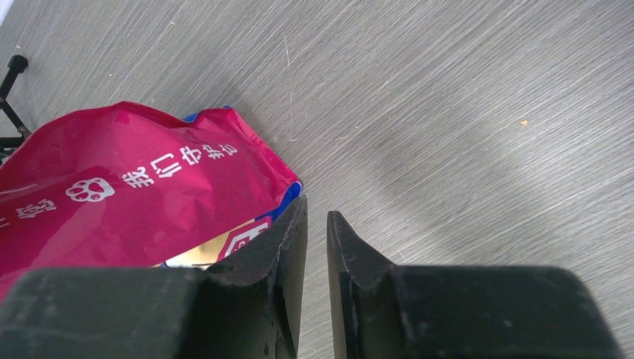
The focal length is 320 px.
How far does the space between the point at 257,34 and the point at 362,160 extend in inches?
6.14

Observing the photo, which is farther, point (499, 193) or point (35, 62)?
point (35, 62)

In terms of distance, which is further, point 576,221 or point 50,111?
point 50,111

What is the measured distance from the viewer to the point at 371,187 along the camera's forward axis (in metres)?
0.286

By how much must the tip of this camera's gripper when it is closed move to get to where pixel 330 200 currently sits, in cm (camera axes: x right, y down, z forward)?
(1.4, 0.1, 15.2)

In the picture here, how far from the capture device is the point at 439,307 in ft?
0.106

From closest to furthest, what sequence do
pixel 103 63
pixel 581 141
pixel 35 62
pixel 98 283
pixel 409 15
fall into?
pixel 98 283
pixel 581 141
pixel 409 15
pixel 103 63
pixel 35 62

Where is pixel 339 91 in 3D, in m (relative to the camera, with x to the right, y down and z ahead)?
(0.018, -0.078, 0.285)

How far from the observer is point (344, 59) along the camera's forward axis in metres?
0.279

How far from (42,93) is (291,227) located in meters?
0.496

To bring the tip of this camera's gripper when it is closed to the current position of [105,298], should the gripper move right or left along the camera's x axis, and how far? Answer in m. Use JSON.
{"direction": "left", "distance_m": 0.018}

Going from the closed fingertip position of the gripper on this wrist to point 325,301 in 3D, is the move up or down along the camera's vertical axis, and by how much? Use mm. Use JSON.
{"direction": "down", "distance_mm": 103}

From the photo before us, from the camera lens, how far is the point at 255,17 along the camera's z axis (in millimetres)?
304

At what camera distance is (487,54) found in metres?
0.241

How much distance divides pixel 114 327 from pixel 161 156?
0.204m

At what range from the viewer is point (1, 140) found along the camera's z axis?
398 millimetres

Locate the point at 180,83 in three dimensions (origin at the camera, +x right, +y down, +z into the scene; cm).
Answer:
(-14.9, -10.4, 34.5)

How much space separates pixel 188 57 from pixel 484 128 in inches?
11.56

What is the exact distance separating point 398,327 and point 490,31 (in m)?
0.265

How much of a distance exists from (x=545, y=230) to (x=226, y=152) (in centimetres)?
25.3

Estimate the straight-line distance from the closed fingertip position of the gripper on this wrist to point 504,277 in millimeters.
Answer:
117

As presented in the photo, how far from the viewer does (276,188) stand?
0.286m

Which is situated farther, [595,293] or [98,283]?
[595,293]

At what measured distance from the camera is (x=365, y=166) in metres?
0.286

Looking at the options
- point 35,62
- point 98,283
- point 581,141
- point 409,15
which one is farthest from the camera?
point 35,62

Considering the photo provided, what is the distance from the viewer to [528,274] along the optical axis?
0.035 meters

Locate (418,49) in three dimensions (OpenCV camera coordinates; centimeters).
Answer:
(8.0, -10.5, 25.8)
